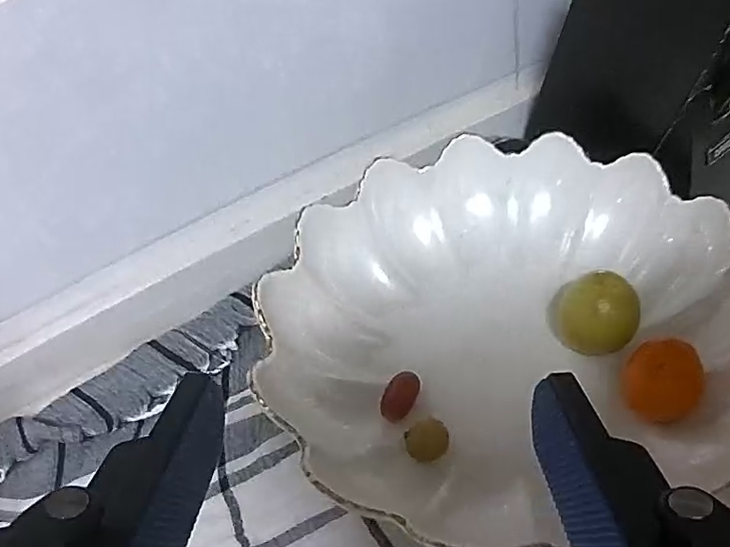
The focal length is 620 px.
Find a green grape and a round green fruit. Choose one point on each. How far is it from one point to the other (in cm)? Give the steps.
Green grape: pixel (428, 440), depth ≈ 29.8 cm
Round green fruit: pixel (596, 313), depth ≈ 32.1 cm
Difference across the image ≈ 11.2 cm
Depth difference = 32.1 − 29.8 = 2.3 cm
Total distance = √(difference across the image² + depth difference²) = √(11.2² + 2.3²) = 11.4 cm
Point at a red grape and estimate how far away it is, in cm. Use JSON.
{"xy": [401, 395], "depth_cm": 32.4}
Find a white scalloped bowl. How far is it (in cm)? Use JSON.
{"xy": [486, 227], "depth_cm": 40.6}
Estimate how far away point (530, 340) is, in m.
0.355
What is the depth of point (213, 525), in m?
0.295
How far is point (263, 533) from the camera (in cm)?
29.0
